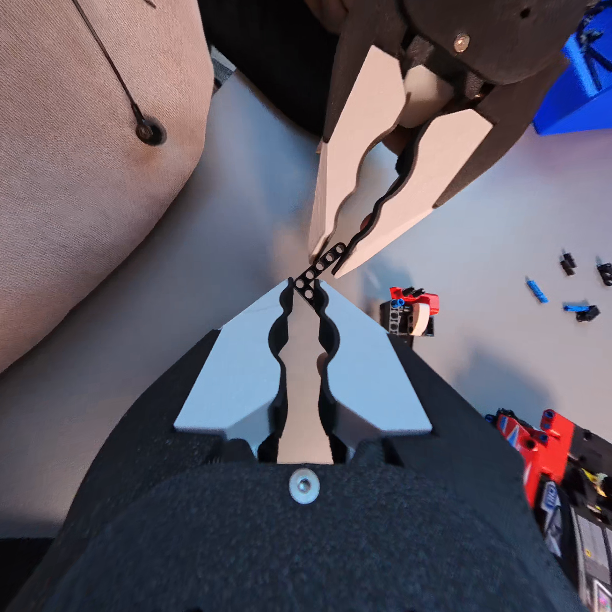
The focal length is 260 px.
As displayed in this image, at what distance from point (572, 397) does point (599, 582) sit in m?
0.148

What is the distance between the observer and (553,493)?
150mm

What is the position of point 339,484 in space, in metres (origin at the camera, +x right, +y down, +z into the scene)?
(0.006, 0.035, 0.050)

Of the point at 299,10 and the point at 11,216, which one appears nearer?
the point at 11,216

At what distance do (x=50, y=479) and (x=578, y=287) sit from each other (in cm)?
44.4

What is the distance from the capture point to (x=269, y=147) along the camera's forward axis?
0.684 ft

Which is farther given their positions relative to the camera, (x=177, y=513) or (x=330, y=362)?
(x=330, y=362)

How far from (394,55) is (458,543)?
164mm

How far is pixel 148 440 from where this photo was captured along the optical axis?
0.061m

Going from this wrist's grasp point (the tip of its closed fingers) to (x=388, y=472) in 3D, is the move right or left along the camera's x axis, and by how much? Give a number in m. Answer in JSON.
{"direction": "right", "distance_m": 0.017}

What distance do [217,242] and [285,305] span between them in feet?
0.328

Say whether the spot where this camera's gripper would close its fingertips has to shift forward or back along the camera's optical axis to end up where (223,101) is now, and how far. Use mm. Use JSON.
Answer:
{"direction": "forward", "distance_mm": 54}

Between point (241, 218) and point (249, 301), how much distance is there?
0.064 m

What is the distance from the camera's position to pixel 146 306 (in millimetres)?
170

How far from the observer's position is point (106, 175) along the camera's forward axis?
0.404ft

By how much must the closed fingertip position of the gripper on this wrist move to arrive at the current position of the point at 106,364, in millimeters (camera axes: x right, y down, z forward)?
(-124, 51, 7)

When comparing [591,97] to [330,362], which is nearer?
[330,362]

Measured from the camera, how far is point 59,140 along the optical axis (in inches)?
4.06

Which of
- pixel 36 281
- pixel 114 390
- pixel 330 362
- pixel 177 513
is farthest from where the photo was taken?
pixel 114 390

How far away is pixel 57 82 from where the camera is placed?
96mm

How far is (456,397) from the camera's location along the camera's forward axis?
2.81 inches

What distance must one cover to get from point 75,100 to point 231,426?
140 mm

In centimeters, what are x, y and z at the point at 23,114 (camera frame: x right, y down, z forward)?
(-10.1, -6.8, 9.2)

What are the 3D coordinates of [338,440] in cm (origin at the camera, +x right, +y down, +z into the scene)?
(2.2, 9.4, 17.9)

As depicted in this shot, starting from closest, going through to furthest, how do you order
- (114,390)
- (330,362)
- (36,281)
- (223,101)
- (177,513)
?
(177,513), (330,362), (36,281), (114,390), (223,101)

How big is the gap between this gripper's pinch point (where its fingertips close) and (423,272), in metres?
0.123

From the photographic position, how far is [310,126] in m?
0.213
